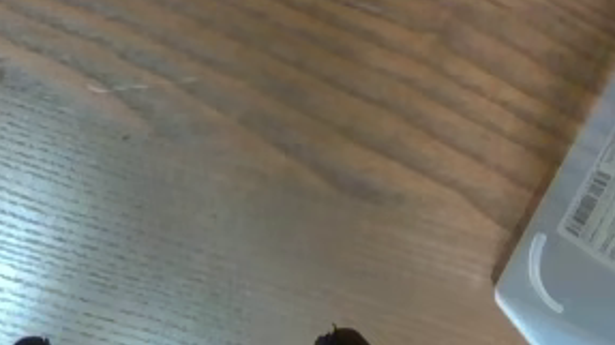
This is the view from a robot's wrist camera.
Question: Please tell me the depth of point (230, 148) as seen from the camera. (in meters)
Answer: That's 0.271 meters.

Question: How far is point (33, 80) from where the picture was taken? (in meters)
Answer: Looks like 0.245 meters.

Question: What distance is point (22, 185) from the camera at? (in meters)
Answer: It's about 0.255 meters away.

